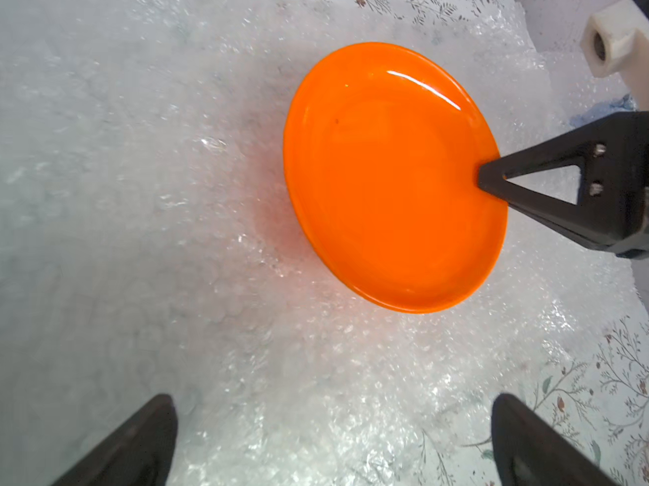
[INFO] TCP correction for the opened bubble wrap at x=91, y=185 (mm; use signs: + is left and down): [124, -29]
